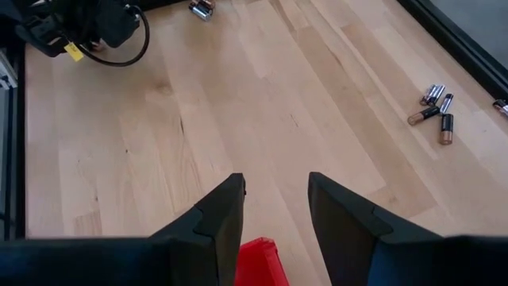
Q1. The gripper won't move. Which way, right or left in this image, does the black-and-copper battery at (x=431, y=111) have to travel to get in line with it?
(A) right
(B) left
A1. (B)

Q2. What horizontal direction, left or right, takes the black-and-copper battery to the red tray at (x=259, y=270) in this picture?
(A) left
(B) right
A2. (A)

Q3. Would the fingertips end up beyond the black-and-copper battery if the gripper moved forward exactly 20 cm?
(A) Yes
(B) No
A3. (B)

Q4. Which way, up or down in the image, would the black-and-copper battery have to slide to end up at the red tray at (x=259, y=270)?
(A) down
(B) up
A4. (A)

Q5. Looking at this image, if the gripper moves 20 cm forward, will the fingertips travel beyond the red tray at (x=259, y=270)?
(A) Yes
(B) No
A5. (A)

